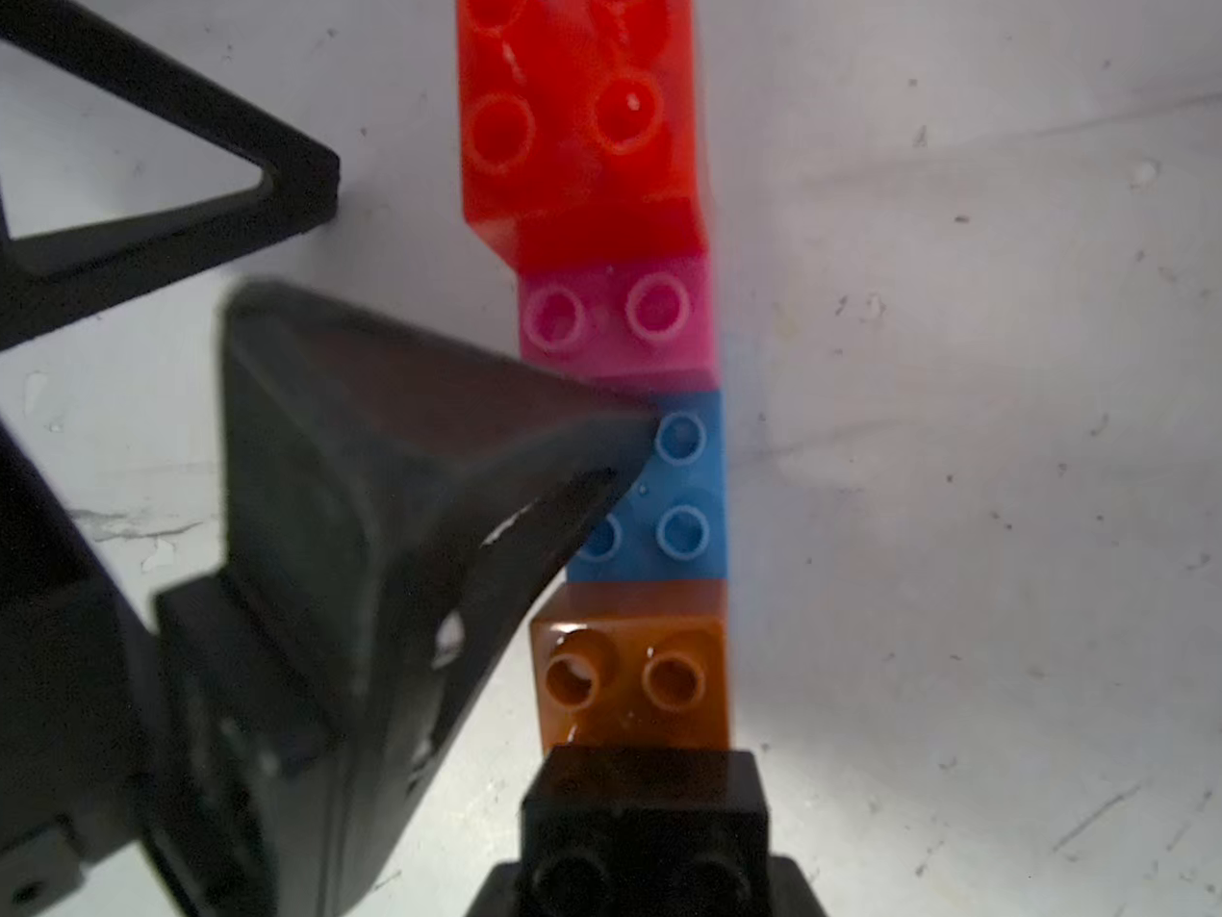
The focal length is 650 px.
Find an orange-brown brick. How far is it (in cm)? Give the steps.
Location: (626, 639)
Edge pixels: (534, 668), (726, 664)
Apparent size = sqrt((726 - 534)^2 + (668 - 664)^2) = 192 px
Physical size ≈ 3.0 cm
Distance = focal length * physical size / apparent size = 650 * 3.0 / 192 = 10.2 cm
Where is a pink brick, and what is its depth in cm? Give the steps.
Location: (614, 321)
Edge pixels: (519, 339), (712, 322)
Apparent size = sqrt((712 - 519)^2 + (339 - 322)^2) = 194 px
Physical size ≈ 3.0 cm
Distance = focal length * physical size / apparent size = 650 * 3.0 / 194 = 10.1 cm
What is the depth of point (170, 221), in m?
0.132
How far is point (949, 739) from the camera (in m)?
0.132
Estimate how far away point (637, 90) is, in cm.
7.8
